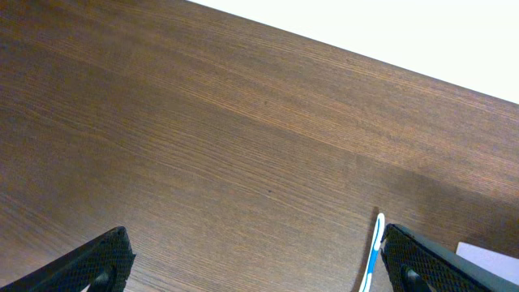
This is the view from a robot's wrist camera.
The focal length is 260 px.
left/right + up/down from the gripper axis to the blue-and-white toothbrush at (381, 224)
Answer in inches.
Right by 6.6 in and down by 7.2 in.
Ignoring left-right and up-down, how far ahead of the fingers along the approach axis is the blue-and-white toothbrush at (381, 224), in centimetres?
20.9 cm.
